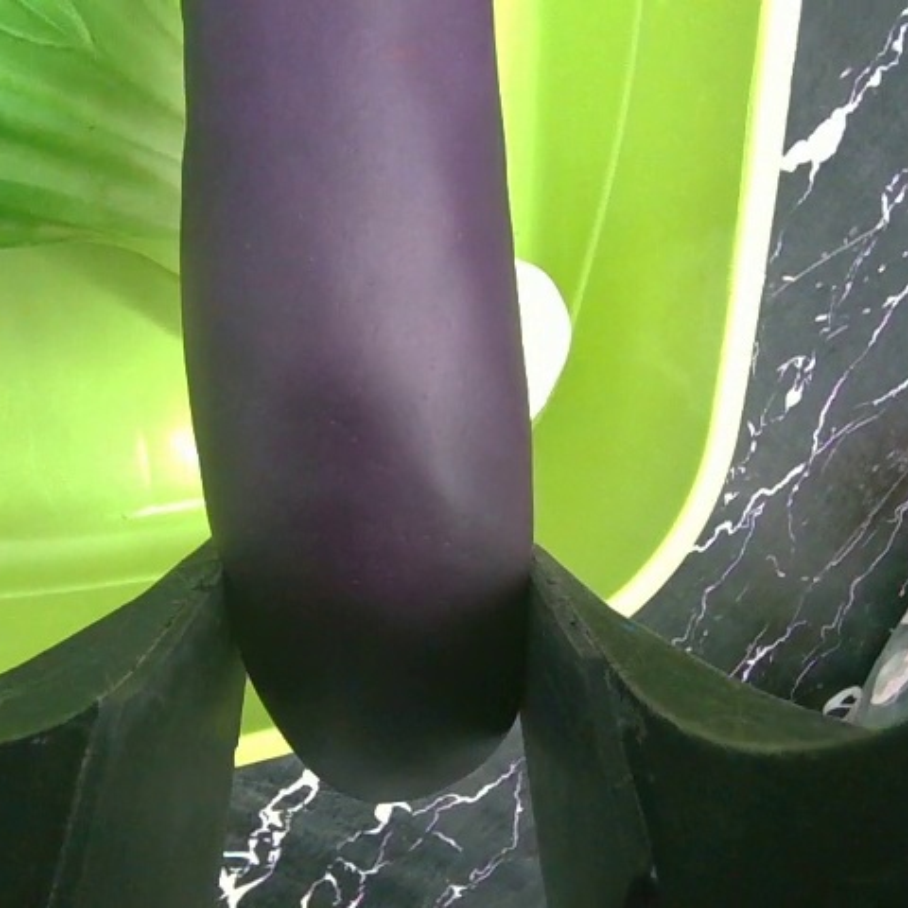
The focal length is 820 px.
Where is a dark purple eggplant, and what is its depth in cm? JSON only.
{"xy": [350, 320], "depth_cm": 10.0}
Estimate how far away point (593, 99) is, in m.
0.209
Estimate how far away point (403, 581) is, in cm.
10.8
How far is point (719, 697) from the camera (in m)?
0.079
